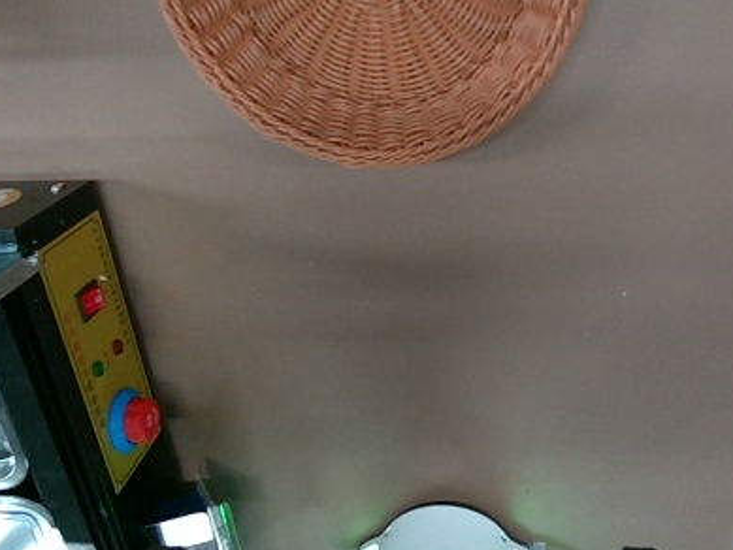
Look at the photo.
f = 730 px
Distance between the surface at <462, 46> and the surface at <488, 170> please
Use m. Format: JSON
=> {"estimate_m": 0.100}
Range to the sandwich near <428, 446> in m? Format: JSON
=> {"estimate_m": null}
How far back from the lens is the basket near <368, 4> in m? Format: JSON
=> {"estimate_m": 0.548}
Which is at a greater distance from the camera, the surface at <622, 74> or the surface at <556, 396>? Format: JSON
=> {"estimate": "surface at <556, 396>"}
